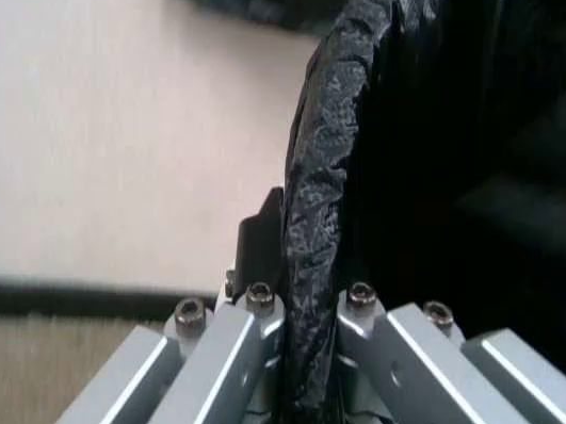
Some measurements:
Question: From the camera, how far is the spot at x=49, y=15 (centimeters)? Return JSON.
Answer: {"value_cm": 38.5}

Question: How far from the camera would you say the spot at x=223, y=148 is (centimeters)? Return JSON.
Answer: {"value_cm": 51.0}

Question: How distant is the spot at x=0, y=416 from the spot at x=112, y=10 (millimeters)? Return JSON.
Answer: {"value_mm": 398}

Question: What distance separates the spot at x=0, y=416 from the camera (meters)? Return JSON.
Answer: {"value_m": 0.400}

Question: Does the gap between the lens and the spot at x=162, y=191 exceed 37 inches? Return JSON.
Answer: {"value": false}

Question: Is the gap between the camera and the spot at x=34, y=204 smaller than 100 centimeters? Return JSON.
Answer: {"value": true}

